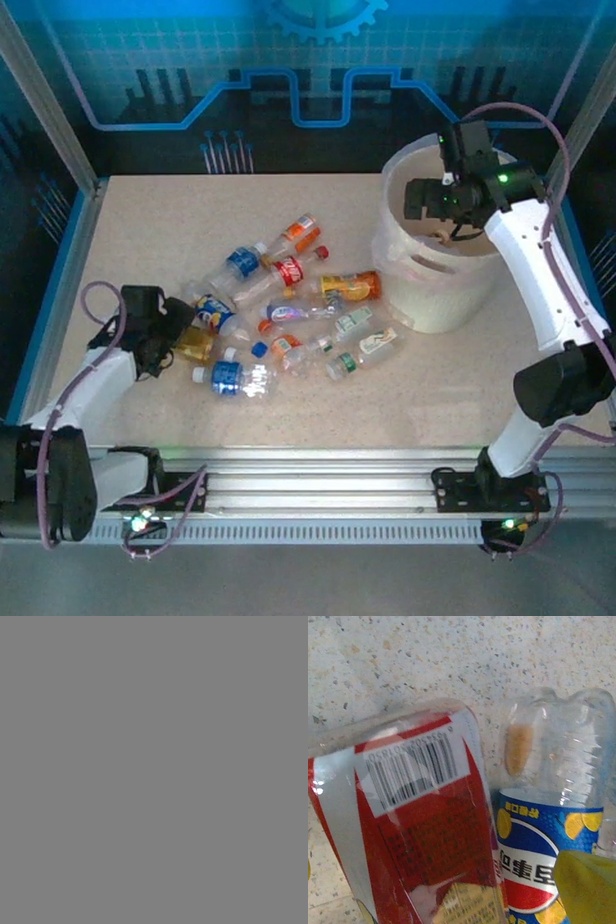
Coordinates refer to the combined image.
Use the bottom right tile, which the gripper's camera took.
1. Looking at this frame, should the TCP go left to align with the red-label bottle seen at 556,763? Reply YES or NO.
NO.
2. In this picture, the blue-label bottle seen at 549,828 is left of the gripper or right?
Right.
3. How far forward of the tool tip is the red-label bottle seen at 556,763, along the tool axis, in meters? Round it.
0.06 meters.
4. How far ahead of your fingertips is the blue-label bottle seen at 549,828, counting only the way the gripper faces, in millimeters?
36 millimeters.
